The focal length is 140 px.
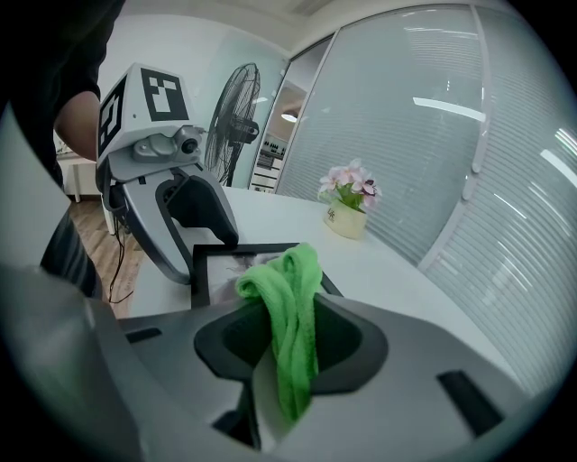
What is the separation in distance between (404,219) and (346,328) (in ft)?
1.70

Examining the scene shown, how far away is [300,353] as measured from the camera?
0.08m

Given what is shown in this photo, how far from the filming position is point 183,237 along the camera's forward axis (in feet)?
0.48

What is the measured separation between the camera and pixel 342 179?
0.957ft

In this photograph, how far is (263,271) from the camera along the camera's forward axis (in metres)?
0.09

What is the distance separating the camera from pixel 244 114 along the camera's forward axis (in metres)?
0.59

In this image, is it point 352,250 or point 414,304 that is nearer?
point 414,304

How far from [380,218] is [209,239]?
1.859 ft

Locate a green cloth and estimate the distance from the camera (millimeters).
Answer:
[291,297], 92 millimeters

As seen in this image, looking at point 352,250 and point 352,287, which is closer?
point 352,287

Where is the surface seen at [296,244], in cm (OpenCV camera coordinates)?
(-0.2, 2.8, 21.0)

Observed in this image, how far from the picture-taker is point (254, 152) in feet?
5.49

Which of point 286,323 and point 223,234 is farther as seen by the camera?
point 223,234

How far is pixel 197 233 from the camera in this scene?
6.52 inches

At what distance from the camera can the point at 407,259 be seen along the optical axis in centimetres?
40.0

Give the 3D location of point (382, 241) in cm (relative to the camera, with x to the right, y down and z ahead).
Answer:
(33.7, 5.7, 48.5)

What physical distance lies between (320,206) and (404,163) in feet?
1.24

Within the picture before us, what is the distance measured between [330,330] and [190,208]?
19.4 cm
